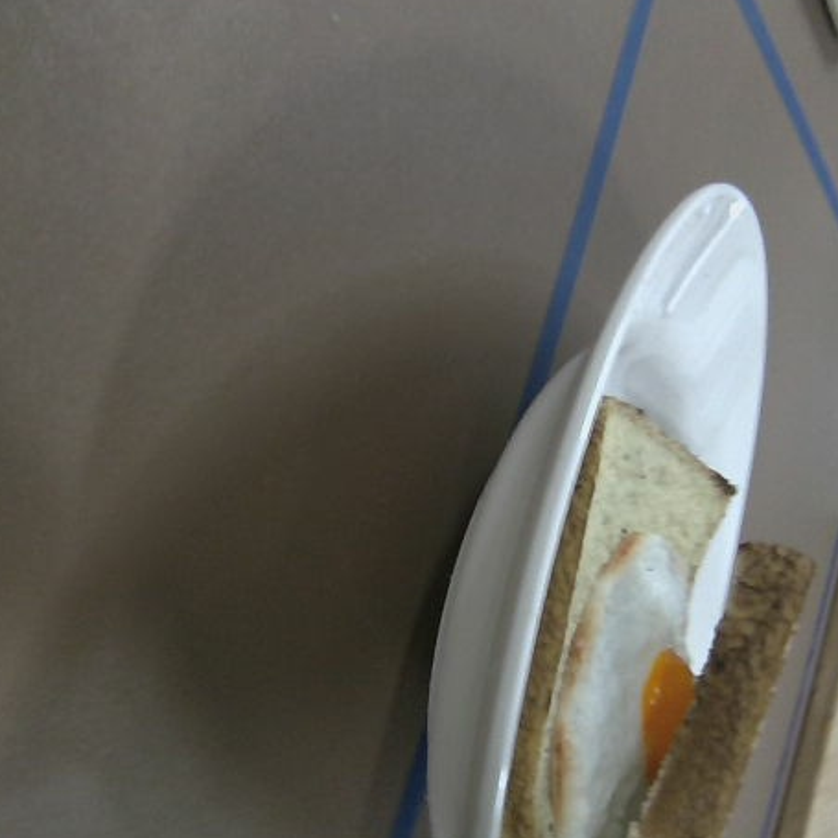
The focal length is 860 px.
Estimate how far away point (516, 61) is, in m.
0.210
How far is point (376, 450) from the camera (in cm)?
19.0
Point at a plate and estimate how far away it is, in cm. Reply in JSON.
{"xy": [680, 349], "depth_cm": 24.6}
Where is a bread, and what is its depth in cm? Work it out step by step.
Position in the image: (676, 837)
Edges: (692, 707), (757, 733)
Apparent span = √((757 − 692)² + (733 − 707)²) = 70 px
True span ≈ 1.3 cm
Depth = focal length × true span ÷ apparent span = 860 × 1.3 ÷ 70 = 16.0 cm
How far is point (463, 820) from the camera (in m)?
0.144
